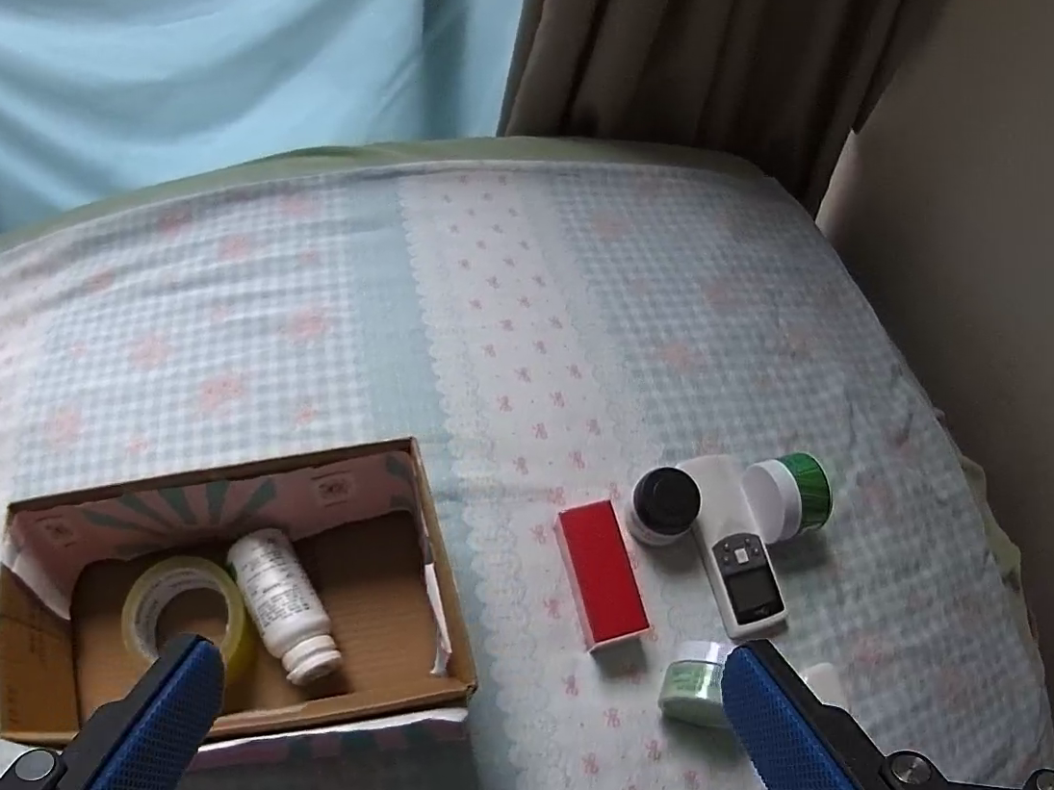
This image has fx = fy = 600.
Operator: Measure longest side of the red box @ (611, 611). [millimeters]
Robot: 104 millimeters end to end.
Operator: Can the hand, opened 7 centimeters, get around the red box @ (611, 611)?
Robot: yes
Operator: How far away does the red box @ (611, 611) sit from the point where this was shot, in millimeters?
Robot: Depth: 406 millimeters.
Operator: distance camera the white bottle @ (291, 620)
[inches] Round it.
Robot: Roughly 15 inches.
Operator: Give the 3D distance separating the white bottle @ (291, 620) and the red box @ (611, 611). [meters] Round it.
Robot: It's about 0.22 meters.
